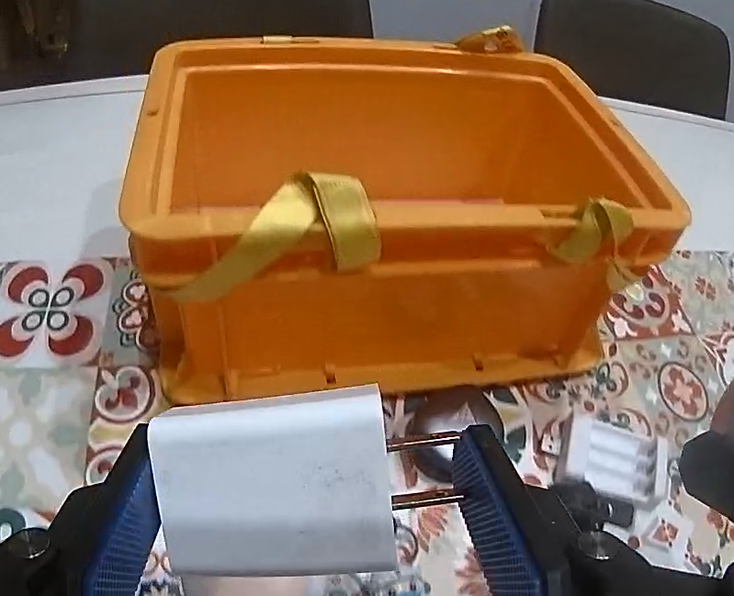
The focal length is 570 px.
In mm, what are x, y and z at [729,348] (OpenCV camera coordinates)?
(318, 44, 418)

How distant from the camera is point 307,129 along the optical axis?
388 millimetres

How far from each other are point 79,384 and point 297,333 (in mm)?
149

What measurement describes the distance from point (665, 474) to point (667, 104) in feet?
2.08

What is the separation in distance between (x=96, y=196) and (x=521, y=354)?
361 millimetres

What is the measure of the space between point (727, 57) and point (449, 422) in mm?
801

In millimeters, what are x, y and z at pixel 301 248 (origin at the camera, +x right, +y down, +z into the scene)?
(-27, -20, 231)

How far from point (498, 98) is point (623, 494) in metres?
0.29

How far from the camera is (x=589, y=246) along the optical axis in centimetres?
25.8

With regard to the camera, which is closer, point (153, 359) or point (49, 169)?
point (153, 359)

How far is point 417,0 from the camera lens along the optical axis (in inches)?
37.13

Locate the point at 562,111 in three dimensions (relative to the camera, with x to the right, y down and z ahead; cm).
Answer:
(14.1, -13.1, 37.1)

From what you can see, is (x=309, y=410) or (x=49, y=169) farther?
(x=49, y=169)

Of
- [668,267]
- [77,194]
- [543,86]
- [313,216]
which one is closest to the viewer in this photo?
[313,216]

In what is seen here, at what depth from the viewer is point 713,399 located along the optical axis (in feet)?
1.25

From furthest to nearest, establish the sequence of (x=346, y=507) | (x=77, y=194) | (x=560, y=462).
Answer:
(x=77, y=194) > (x=560, y=462) > (x=346, y=507)

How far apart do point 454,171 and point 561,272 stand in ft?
0.59

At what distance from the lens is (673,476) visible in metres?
0.33

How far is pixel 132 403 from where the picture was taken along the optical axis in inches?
12.50

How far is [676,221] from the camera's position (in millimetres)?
271

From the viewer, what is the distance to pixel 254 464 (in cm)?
9.4

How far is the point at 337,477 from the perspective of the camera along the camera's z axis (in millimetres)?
93

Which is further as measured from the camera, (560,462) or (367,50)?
(367,50)
